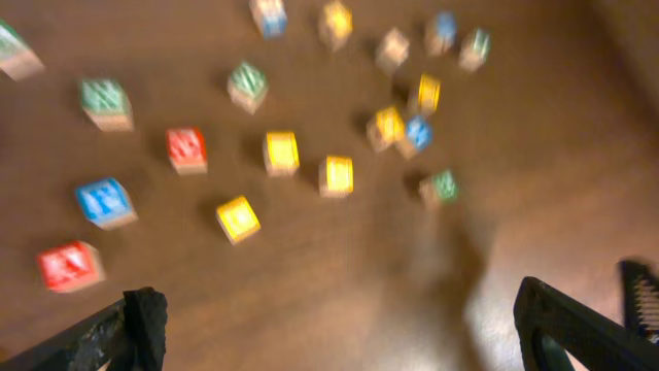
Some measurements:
Q: The green-faced block at (248, 77): how do the jaws need to move on all three axes to get there? Round it.
A: 9 cm to the left, 2 cm up, 32 cm forward
Q: from the fingertips, is the blue-topped block at (104, 200) under 16 cm away
A: no
